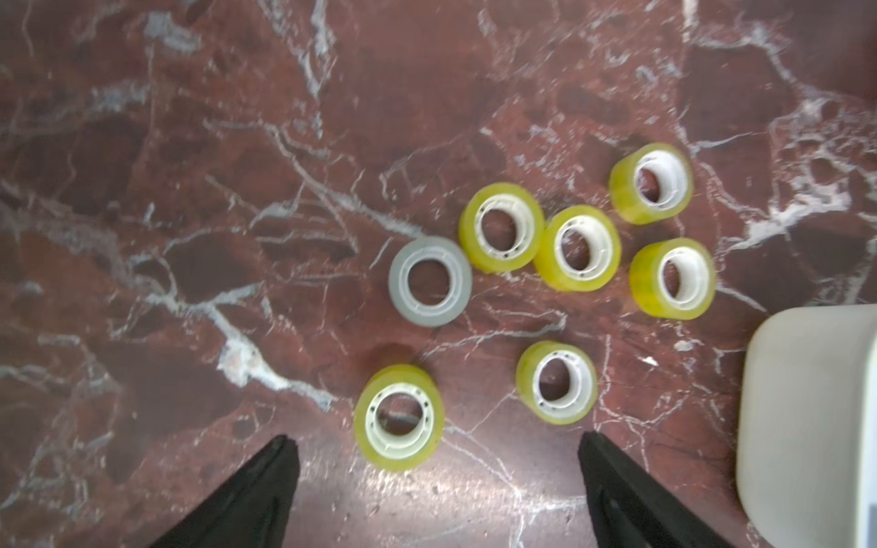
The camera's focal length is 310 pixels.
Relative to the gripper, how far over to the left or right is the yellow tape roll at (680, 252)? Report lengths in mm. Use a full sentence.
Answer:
The lateral shift required before the jaws line up with the yellow tape roll at (680, 252) is 153 mm right.
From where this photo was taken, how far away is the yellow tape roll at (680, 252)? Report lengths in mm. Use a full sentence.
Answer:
The depth at the yellow tape roll at (680, 252) is 193 mm.
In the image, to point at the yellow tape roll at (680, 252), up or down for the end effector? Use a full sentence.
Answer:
To be aimed dead at the yellow tape roll at (680, 252), I should move in my camera view up.
